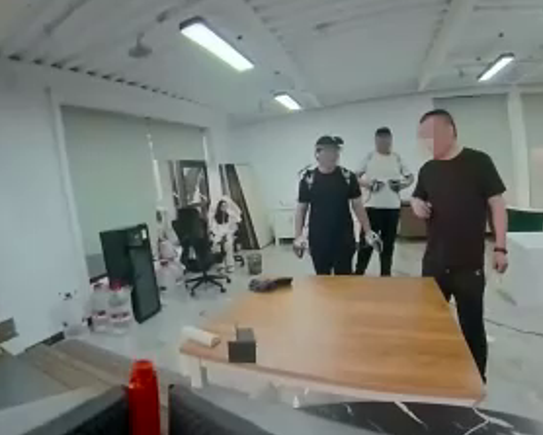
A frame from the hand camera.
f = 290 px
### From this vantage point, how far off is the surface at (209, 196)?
5990 mm

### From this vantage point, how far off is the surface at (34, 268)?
2177 mm

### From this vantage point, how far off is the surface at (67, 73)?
2587 mm

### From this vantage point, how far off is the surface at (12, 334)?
1835 mm

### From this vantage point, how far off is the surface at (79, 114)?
2923 mm

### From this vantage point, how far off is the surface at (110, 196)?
3386 mm

